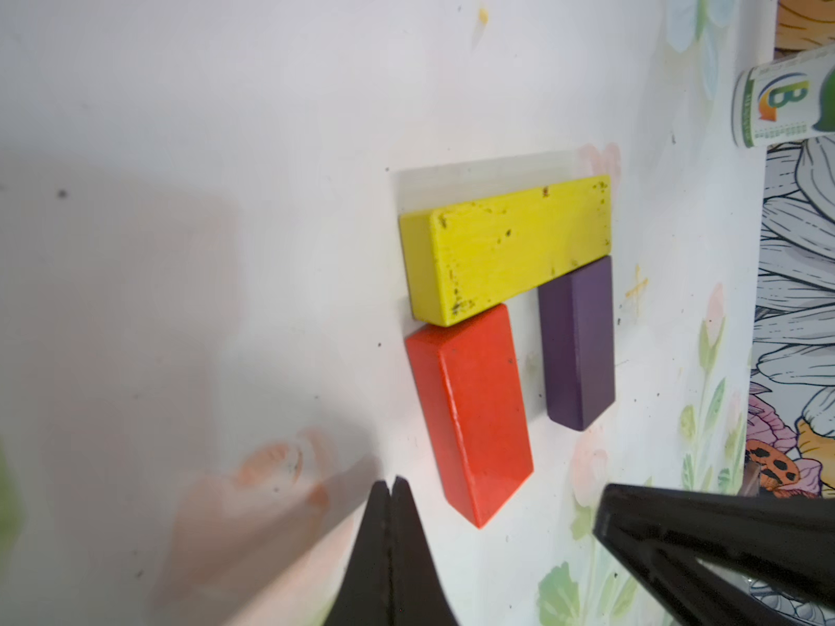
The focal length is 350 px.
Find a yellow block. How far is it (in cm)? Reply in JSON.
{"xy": [486, 249], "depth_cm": 9.6}
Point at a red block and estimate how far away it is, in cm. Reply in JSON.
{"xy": [465, 372], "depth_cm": 9.6}
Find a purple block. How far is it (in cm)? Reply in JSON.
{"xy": [577, 296], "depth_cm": 12.6}
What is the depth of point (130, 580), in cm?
7.2
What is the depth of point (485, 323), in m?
0.099
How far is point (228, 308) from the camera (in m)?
0.076
